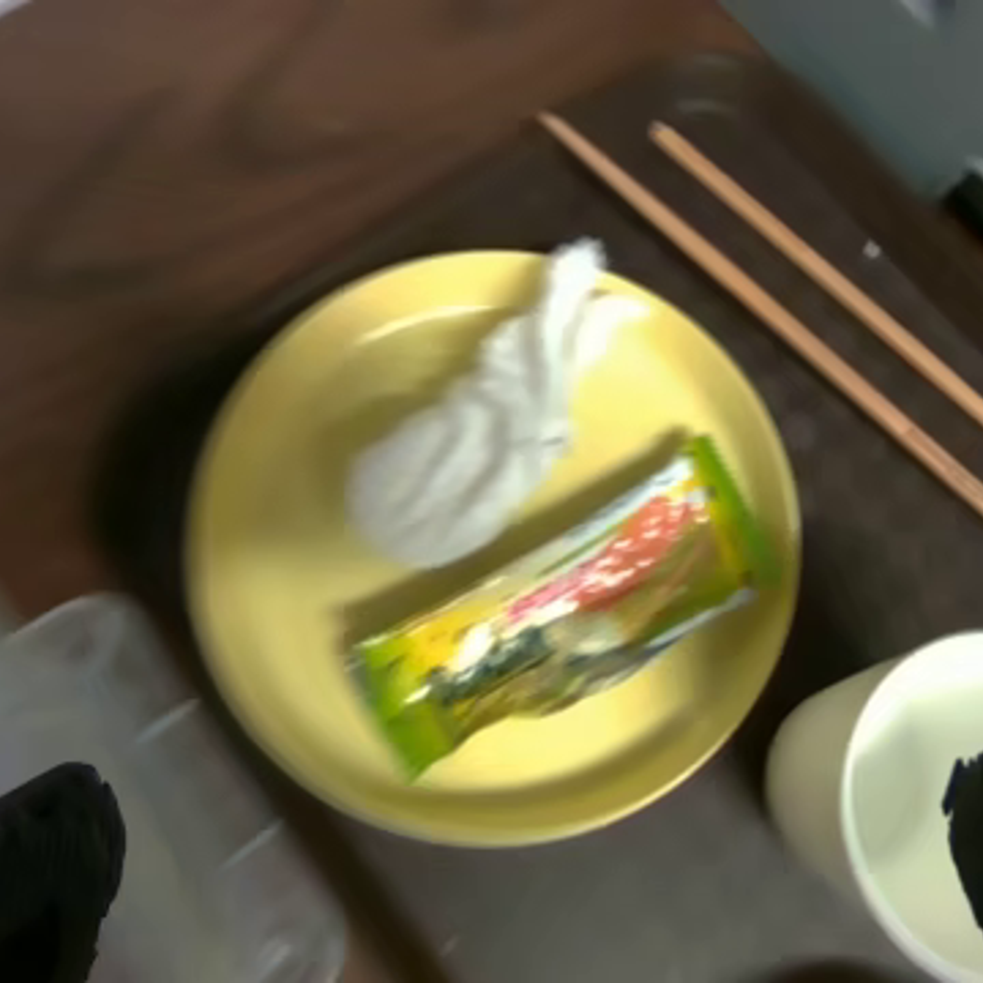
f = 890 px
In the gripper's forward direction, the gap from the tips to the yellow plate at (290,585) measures 166 millimetres.
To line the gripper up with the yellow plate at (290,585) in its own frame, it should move 73 millimetres to the left and 76 millimetres down.
